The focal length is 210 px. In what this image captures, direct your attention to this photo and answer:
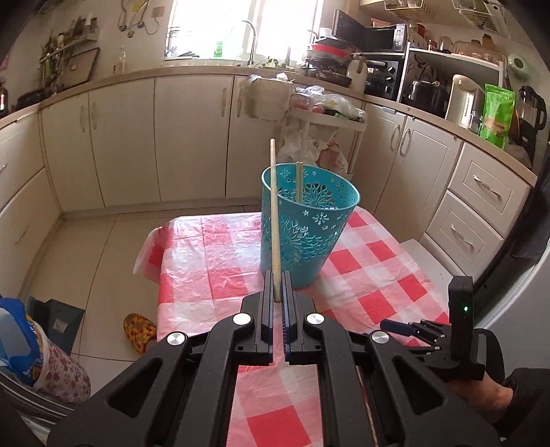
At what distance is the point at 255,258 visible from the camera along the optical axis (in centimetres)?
36.1

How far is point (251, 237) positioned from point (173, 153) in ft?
2.557

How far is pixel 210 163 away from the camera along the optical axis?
1.016 m

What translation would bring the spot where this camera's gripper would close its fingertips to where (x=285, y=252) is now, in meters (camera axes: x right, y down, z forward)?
(0.016, 0.003, 0.140)

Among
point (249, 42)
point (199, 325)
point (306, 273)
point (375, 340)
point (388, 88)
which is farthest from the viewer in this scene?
point (249, 42)

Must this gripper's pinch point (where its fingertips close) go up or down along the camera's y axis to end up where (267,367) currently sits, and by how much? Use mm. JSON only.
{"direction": "down", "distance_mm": 136}

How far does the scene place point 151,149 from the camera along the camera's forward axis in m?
0.868

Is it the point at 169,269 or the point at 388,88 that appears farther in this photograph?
the point at 388,88

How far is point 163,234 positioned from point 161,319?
0.838ft

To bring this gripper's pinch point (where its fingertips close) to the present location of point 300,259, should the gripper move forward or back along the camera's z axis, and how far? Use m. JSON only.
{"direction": "forward", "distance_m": 0.141}

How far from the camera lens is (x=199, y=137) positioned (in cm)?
91.9

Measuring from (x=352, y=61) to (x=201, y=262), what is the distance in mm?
1407

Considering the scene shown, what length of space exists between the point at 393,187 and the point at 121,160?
1379 mm

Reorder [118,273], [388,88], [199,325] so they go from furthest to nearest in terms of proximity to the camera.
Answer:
[388,88] > [118,273] > [199,325]

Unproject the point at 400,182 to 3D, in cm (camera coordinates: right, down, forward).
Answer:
(61.4, -20.1, 88.1)

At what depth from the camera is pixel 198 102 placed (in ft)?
2.665

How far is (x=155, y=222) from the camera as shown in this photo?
40.27 inches

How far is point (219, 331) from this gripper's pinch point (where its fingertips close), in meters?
0.064

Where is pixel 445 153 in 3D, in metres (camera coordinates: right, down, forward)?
(0.698, -0.285, 0.610)

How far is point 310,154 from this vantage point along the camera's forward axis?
2.882 feet

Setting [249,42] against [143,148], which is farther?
[249,42]

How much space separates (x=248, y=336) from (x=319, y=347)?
0.028 meters

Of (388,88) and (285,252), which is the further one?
(388,88)

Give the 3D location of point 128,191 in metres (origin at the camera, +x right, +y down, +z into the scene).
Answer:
(-0.787, -0.173, 0.945)

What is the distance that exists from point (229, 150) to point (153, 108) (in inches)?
17.43

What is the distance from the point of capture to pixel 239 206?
1239 millimetres

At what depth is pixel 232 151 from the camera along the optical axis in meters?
1.013
